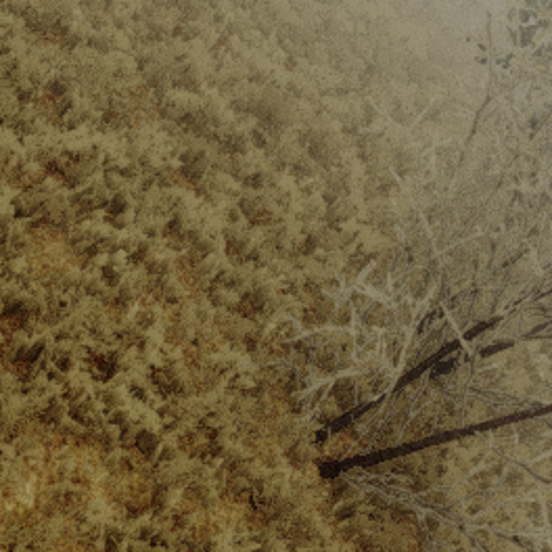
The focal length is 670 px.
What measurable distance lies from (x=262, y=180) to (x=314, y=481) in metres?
3.88

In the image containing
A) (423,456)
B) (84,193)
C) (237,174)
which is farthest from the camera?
(237,174)

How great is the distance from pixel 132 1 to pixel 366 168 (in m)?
4.16

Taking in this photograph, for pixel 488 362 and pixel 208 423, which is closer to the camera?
pixel 208 423

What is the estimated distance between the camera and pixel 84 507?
5368 millimetres

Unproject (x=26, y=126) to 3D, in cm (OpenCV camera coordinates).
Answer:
(-235, -147, 675)

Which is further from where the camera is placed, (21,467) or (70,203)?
(70,203)

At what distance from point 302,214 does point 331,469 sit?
3141mm

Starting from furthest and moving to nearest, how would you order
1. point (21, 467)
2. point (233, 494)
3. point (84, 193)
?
1. point (84, 193)
2. point (233, 494)
3. point (21, 467)

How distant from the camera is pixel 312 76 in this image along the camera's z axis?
1136cm

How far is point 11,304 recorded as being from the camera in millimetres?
5766

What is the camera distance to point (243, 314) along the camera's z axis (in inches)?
294

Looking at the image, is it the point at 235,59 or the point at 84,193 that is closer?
the point at 84,193

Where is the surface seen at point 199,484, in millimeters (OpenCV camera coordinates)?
(-566, 1645, 5655)

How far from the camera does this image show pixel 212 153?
7.84 m

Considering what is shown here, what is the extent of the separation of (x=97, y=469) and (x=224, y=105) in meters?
4.70

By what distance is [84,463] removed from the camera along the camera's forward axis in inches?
217

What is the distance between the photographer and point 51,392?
521 cm

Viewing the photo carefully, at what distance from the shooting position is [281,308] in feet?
23.2

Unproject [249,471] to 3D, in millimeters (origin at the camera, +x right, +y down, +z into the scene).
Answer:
(-185, 1709, 6180)

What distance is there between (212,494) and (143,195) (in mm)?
3056

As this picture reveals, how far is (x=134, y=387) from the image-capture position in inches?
234

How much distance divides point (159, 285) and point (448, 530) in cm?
389
